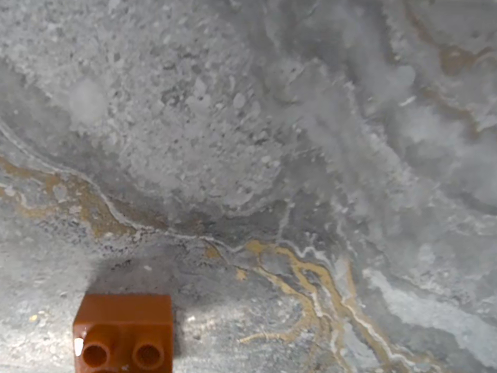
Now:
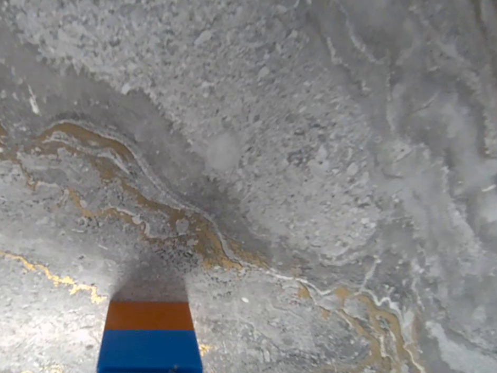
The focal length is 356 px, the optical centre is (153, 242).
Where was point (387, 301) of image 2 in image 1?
[311, 251]
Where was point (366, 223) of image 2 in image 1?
[267, 162]
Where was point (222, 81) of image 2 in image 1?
[70, 20]
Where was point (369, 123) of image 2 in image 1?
[248, 43]
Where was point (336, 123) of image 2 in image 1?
[209, 49]
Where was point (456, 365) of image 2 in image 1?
[409, 317]
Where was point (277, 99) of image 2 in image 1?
[135, 31]
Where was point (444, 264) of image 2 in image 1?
[370, 199]
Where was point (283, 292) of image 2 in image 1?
[189, 254]
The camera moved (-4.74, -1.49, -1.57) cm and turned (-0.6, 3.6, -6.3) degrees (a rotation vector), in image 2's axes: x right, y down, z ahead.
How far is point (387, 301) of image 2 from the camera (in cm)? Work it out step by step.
In image 1: (311, 251)
Lens distortion: small
With the camera's turn undone = (311, 251) rotated by (0.6, -3.6, 6.3) degrees = (283, 263)
Shift in x = 283 - 387 = -104 px
Pixels from centre = 283 - 153 = 130 px
Depth = (focal length · move right - pixels from centre · move ahead) / shift = (356 · (-4.74) - 130 · (-1.57)) / (-104) = (-1687.44 - (-204.1)) / (-104) = -1483.34 / (-104) = 14.3 cm
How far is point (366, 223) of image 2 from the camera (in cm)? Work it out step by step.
In image 1: (267, 162)
Lens distortion: small, but non-square pixels can throw off triangulation
Depth ≈ 13.3 cm
